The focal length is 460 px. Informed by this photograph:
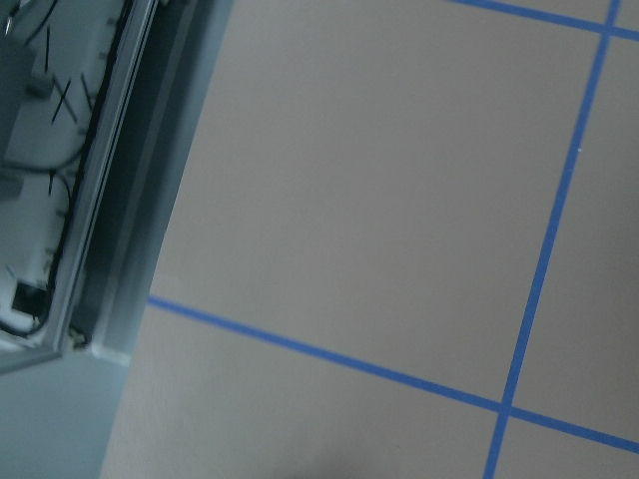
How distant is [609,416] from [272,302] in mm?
360

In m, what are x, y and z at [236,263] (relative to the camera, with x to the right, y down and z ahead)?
(-0.094, 0.025, 0.519)

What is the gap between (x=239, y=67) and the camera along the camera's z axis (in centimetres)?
52.6

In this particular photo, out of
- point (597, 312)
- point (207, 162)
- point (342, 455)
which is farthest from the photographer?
point (207, 162)

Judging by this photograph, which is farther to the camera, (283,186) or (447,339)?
(283,186)

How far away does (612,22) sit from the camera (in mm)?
469

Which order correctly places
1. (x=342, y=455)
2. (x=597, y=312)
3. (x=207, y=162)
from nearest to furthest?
(x=597, y=312) < (x=342, y=455) < (x=207, y=162)

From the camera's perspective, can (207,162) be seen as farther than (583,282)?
Yes

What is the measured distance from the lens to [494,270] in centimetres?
47.8

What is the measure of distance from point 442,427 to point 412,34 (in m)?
0.418

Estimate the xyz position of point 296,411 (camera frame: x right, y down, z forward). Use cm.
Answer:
(-2.6, 18.5, 50.4)

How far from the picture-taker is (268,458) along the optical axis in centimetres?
50.6

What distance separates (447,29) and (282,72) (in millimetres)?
184

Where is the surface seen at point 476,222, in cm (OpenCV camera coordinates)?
(16.3, -2.0, 48.2)

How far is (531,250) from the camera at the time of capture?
1.552ft

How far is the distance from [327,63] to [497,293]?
12.08 inches

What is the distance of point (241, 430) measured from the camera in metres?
0.511

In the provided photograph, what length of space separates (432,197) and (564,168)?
13.4cm

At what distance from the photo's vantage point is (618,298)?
459 millimetres

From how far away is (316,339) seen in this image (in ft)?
1.652

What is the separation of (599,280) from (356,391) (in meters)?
0.271

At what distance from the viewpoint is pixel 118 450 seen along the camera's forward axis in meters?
0.532
